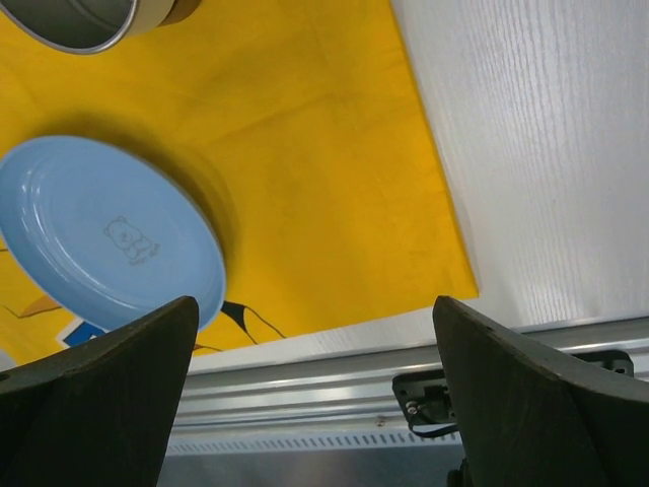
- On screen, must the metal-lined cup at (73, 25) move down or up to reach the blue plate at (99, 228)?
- Down
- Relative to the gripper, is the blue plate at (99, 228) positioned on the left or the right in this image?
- Left
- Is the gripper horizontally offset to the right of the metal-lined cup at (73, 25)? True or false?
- True
